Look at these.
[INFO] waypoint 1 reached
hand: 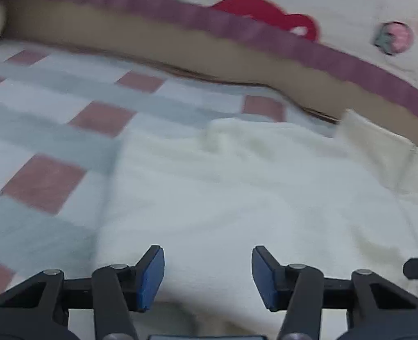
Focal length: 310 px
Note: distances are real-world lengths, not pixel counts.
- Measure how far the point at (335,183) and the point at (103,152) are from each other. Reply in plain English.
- Roughly 26.9 cm in a straight line.
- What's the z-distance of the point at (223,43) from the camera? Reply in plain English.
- Roughly 50.4 cm.
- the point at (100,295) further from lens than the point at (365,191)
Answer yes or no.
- No
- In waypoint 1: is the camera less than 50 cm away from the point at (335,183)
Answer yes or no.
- Yes
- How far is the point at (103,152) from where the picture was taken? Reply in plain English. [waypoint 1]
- The depth is 32.0 cm.
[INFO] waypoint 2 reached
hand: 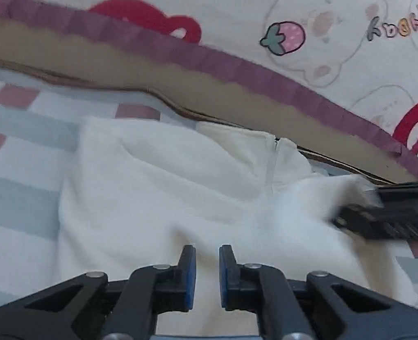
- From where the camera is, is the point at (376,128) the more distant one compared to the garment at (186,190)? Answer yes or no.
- Yes
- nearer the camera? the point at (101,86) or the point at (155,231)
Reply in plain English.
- That would be the point at (155,231).
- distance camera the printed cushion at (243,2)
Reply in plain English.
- Its depth is about 43.4 cm.
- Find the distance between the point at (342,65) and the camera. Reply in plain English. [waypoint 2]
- The camera is 51.5 cm from the point at (342,65).
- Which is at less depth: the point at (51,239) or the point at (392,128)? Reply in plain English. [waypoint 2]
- The point at (51,239) is closer to the camera.
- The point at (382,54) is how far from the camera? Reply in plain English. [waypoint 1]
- Roughly 45.0 cm.
